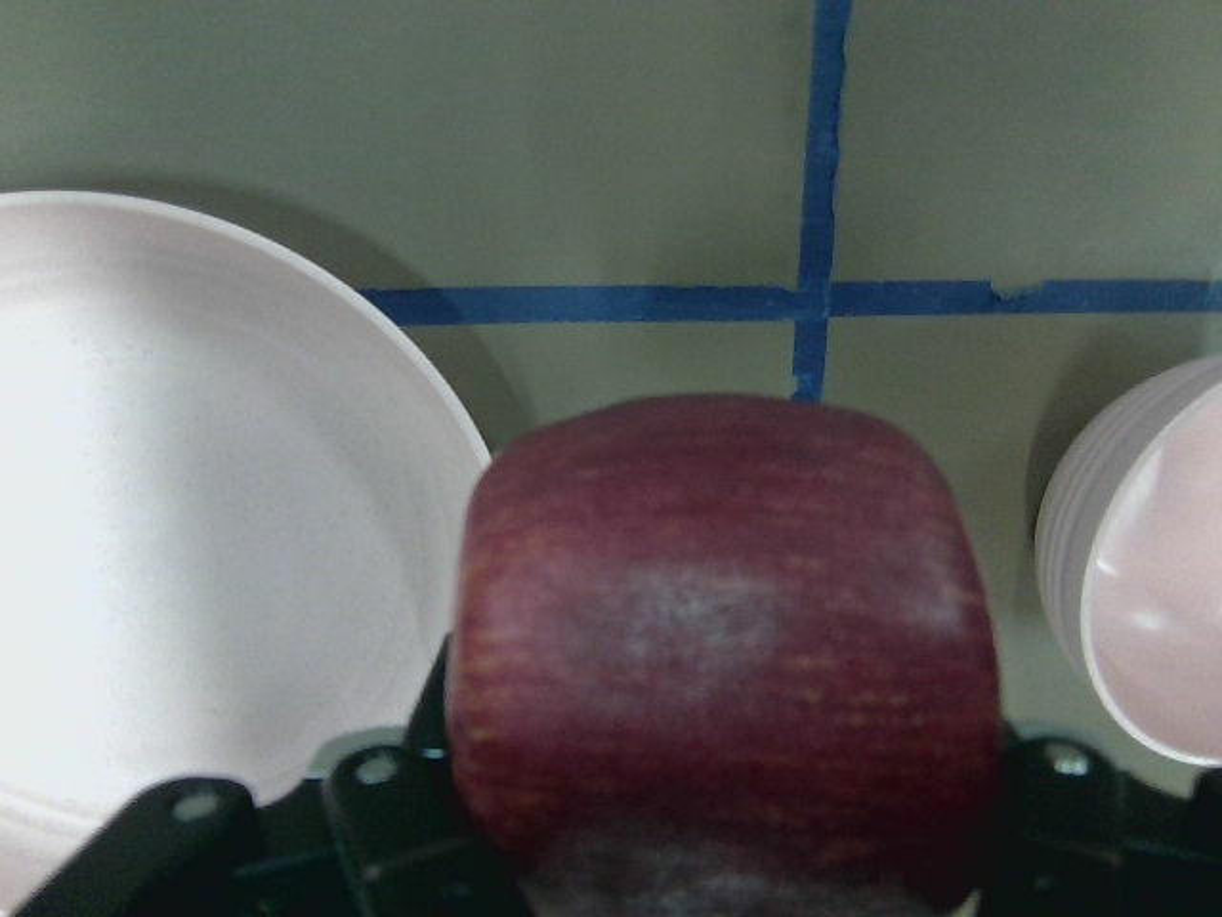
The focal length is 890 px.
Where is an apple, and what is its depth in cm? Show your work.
Position in the image: (722, 705)
Opposite edges: (451, 655), (993, 655)
Size in the image = 993 − 451 = 542 px
Actual size ≈ 6.7 cm
Distance from the camera = focal length × actual size ÷ size in the image = 890 × 6.7 ÷ 542 = 11.0 cm
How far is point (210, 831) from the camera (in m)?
0.094
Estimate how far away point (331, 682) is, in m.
0.260
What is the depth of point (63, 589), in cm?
24.1
